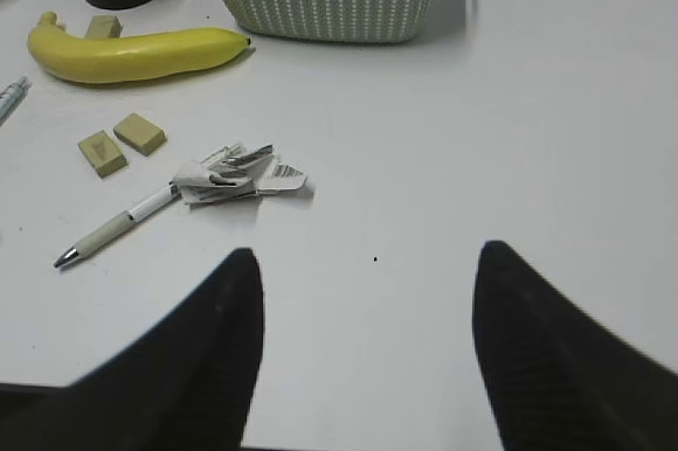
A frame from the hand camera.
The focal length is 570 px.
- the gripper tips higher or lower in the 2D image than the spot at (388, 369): Higher
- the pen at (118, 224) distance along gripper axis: 241 millimeters
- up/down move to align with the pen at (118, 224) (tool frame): Down 120 millimeters
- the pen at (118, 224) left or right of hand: Left
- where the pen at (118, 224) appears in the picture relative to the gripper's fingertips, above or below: Above
